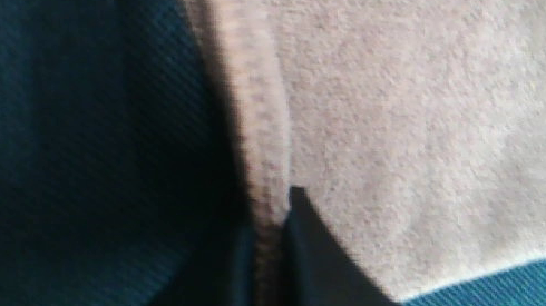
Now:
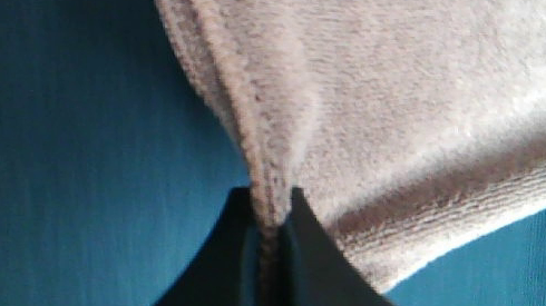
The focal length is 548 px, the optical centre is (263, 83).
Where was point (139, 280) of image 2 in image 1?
out of view
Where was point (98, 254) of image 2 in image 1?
out of view
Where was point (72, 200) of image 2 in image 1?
out of view
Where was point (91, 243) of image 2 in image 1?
out of view
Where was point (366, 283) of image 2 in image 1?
on the gripper
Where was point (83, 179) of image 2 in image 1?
out of view
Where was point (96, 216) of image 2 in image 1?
out of view
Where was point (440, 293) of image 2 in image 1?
out of view
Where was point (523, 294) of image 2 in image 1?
out of view
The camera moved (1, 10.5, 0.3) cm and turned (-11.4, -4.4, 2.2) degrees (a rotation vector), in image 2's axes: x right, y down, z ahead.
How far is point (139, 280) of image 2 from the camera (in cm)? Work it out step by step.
Same point in image 1: out of view, so can't triangulate
Estimated depth: about 15.5 cm
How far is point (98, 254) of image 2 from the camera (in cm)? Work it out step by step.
Same point in image 1: out of view, so can't triangulate
Estimated depth: about 14.6 cm
